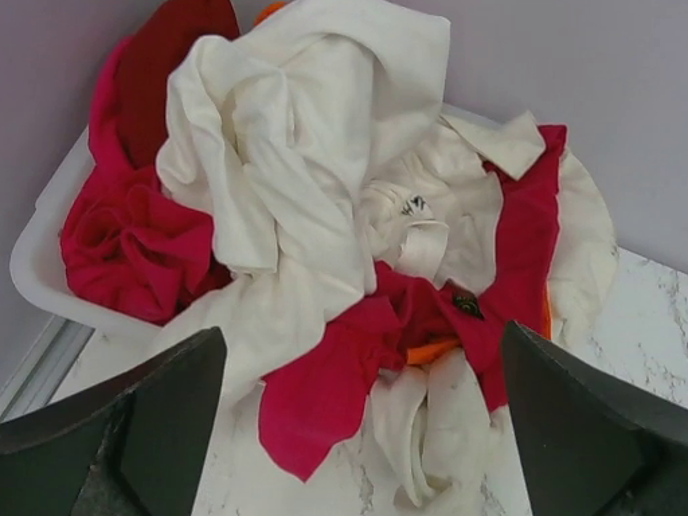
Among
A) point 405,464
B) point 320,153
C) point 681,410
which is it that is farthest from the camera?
point 405,464

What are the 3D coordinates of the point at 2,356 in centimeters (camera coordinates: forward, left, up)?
(40.9, 26.3, -7.6)

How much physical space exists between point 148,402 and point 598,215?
0.363 m

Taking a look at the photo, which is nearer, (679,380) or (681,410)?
(681,410)

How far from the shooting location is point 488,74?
42.7 cm

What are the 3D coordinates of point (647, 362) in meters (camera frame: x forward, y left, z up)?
(0.477, -0.285, -0.098)

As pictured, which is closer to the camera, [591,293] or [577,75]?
[591,293]

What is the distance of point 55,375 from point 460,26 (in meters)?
0.416

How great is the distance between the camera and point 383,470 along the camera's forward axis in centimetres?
41.0

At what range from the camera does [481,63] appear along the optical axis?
1.381 ft

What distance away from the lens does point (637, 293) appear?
1.670 ft

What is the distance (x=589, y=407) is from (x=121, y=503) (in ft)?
0.266

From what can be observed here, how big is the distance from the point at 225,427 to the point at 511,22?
375 millimetres

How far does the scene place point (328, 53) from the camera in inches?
11.13

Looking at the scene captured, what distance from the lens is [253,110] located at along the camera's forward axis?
0.280 meters

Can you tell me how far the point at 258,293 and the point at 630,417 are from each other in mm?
240

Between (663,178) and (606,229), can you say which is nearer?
(606,229)

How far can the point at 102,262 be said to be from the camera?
0.362 meters

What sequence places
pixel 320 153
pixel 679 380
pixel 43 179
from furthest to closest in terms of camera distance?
1. pixel 679 380
2. pixel 43 179
3. pixel 320 153

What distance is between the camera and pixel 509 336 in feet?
0.459

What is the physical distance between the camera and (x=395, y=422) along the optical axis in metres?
0.308

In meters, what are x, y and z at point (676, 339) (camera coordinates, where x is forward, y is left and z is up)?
(0.491, -0.323, -0.079)

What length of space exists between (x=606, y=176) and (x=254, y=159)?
33.8 cm
